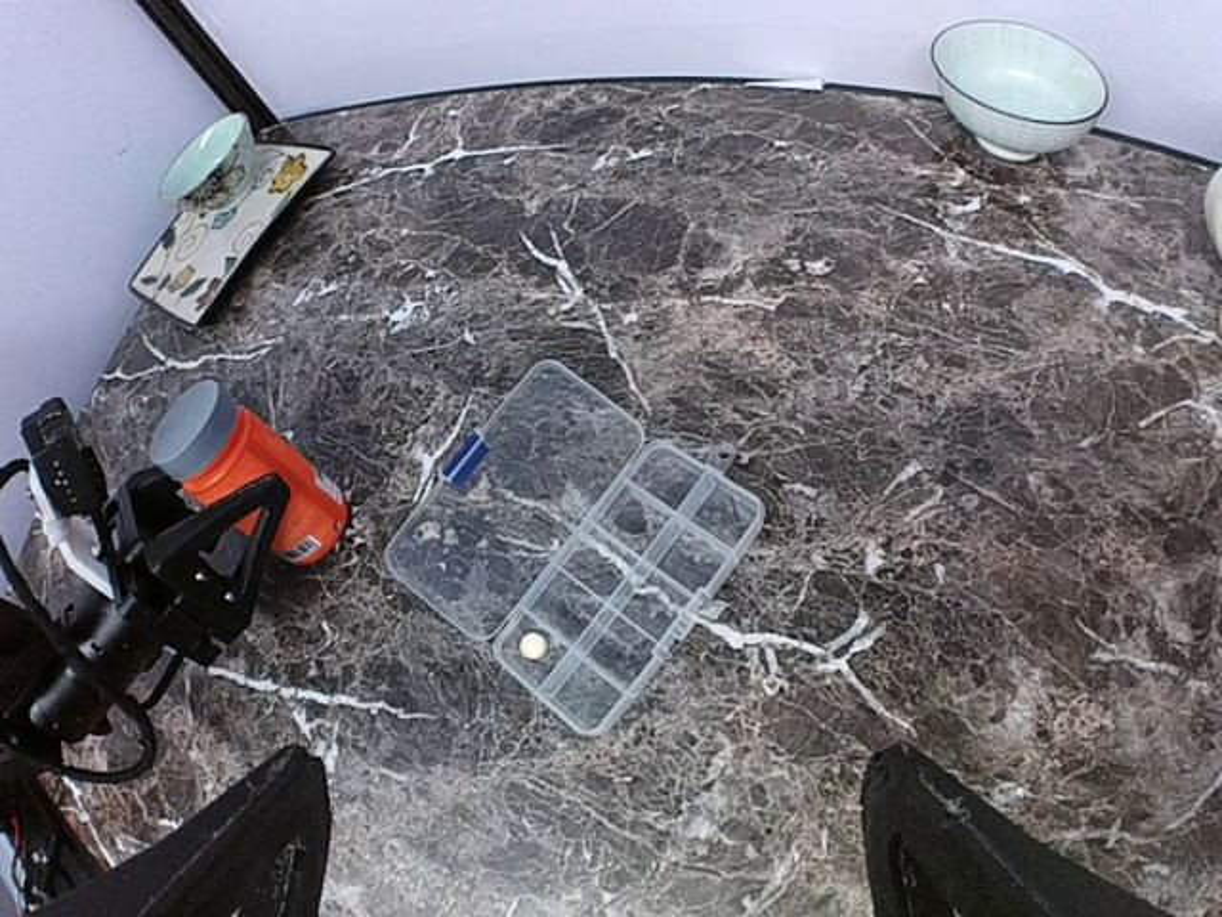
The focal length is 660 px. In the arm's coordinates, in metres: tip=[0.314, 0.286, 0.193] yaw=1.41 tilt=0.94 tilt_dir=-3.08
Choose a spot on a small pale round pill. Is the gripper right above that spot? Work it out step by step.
Small pale round pill: at (531, 644)
Spot straight below the gripper: (721, 768)
Error right in the picture ≈ -0.083 m
Error up in the picture ≈ 0.058 m
Picture right, in the arm's axes = (cos(yaw), sin(yaw)) = (cos(1.41), sin(1.41)) = (0.160, 0.987)
Picture up, in the arm's axes = (-sin(yaw), cos(yaw)) = (-0.987, 0.160)
Move = error right · picture right + error up · picture up = -0.083 · (0.160, 0.987) + 0.058 · (-0.987, 0.160) = (-0.071, -0.073) m
Target = tip + move = (0.314, 0.286) + (-0.071, -0.073) = (0.243, 0.213) m
Length of the move = √((-0.071)² + (-0.073)²) = 0.102 m
Lined up (within 0.02 m)? 0.102 ≥ 0.02, so no
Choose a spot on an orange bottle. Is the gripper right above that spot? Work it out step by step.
Orange bottle: at (214, 447)
Spot straight below the gripper: (721, 768)
Error right in the picture ≈ -0.211 m
Error up in the picture ≈ 0.132 m
Picture right, in the arm's axes = (cos(yaw), sin(yaw)) = (cos(1.41), sin(1.41)) = (0.160, 0.987)
Picture up, in the arm's axes = (-sin(yaw), cos(yaw)) = (-0.987, 0.160)
Move = error right · picture right + error up · picture up = -0.211 · (0.160, 0.987) + 0.132 · (-0.987, 0.160) = (-0.164, -0.187) m
Target = tip + move = (0.314, 0.286) + (-0.164, -0.187) = (0.150, 0.099) m
Length of the move = √((-0.164)² + (-0.187)²) = 0.249 m
Lined up (within 0.02 m)? 0.249 ≥ 0.02, so no
